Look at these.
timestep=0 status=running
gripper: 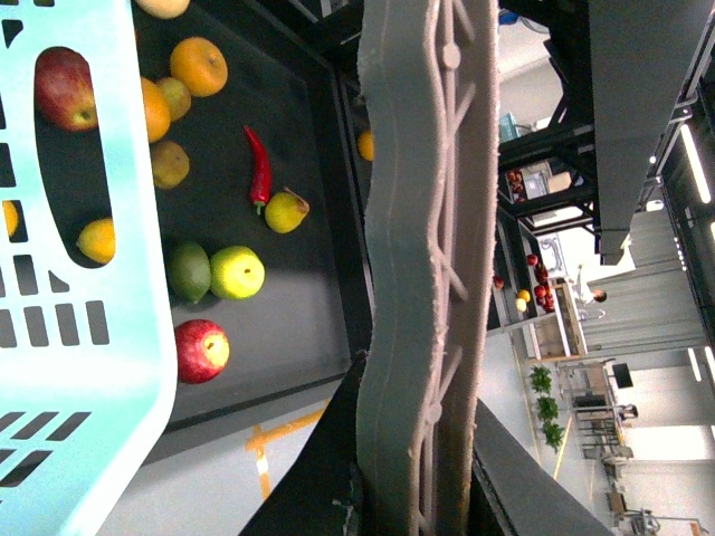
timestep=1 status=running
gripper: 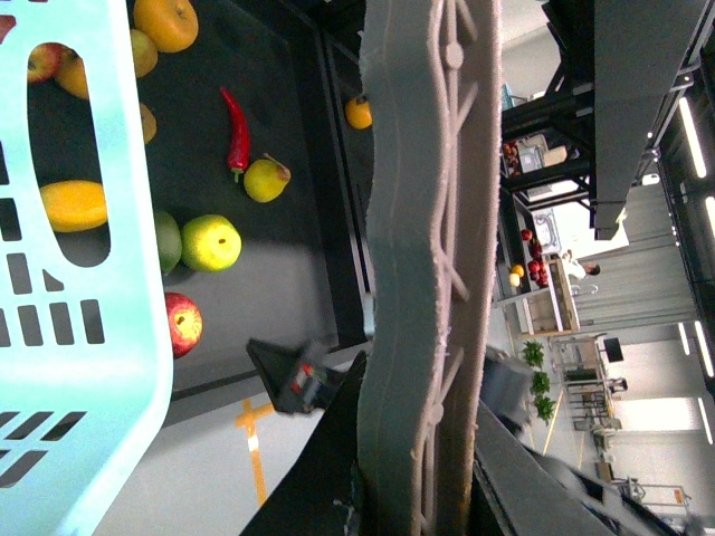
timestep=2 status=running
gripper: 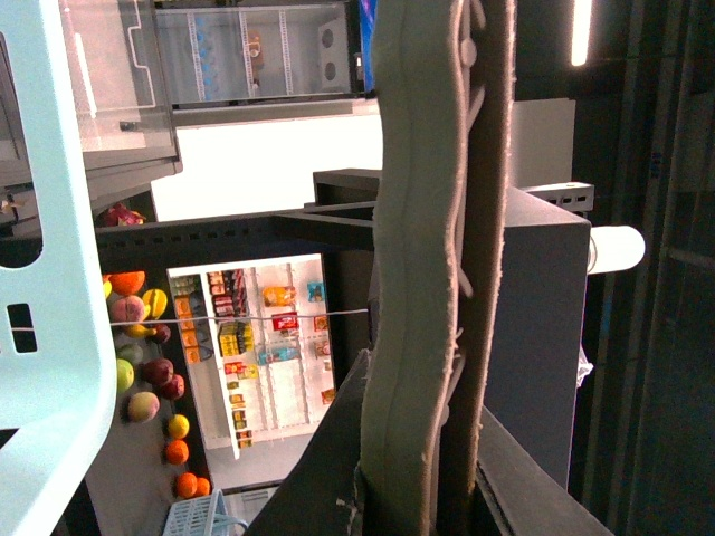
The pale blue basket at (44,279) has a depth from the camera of 8in.
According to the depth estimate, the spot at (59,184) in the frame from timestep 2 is 8in from the camera.
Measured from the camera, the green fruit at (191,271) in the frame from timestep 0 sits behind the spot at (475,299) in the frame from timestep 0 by 20in.
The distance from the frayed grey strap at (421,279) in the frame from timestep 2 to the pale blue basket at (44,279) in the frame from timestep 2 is 8in.
